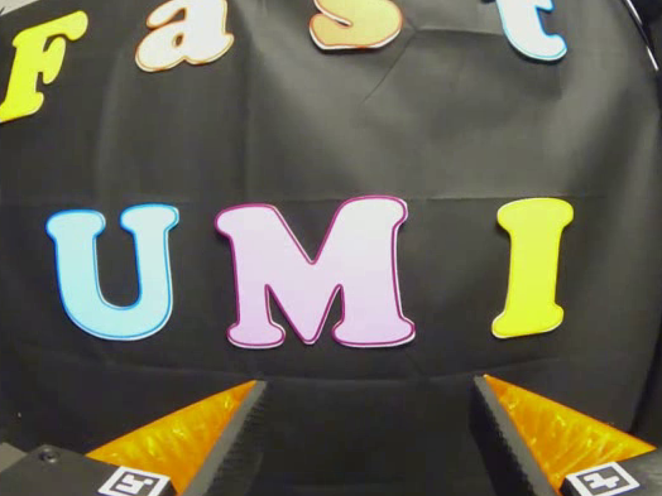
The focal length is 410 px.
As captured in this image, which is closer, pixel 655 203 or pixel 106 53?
pixel 655 203

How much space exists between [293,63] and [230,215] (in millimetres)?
360

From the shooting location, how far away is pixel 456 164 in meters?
0.72

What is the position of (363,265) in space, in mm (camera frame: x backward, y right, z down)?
(-741, 57, 37)

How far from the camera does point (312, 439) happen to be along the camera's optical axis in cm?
75.8

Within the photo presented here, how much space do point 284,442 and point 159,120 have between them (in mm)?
789

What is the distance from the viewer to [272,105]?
2.427 feet

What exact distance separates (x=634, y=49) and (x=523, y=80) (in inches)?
13.35

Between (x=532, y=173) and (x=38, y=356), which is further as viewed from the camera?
(x=38, y=356)

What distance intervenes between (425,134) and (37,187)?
2.869 ft

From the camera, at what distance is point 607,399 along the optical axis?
0.70 metres

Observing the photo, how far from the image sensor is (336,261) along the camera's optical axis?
0.74 m

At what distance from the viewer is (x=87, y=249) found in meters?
0.78

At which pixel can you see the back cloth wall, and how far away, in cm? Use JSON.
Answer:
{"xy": [441, 110], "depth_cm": 72.4}

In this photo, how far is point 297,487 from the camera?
2.503ft

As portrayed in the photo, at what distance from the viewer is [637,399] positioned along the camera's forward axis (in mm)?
691

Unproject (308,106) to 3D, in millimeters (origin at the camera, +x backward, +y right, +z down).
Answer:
(-735, -46, -302)
